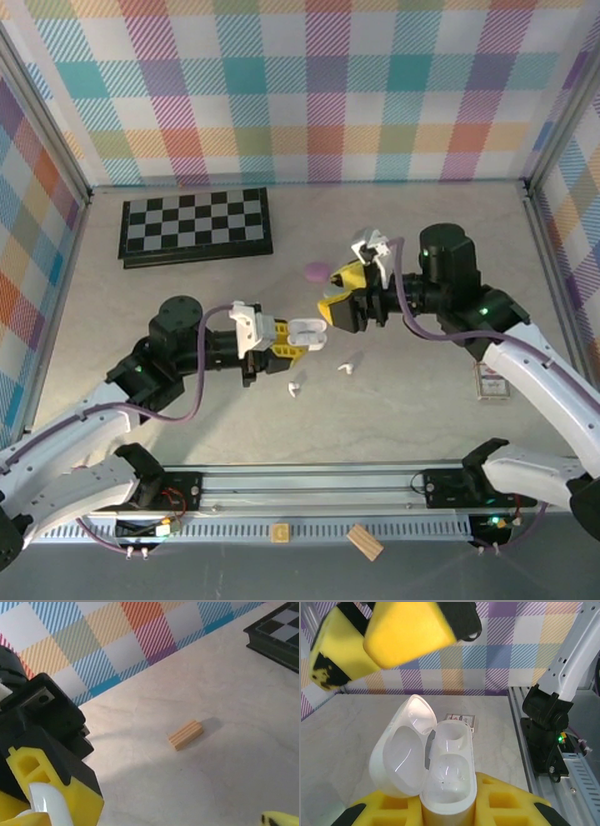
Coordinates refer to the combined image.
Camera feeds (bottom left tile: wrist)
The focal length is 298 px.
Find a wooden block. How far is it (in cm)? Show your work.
Pixel: (184, 734)
Opposite edges: (171, 745), (202, 724)
Apparent size = sqrt((202 - 171)^2 + (745 - 724)^2) = 37 px
Real size ≈ 6.5 cm
Distance from the camera = focal length * real size / apparent size = 298 * 6.5 / 37 = 52.4 cm
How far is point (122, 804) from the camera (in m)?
0.483
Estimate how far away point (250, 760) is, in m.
0.451
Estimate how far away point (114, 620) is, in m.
0.703
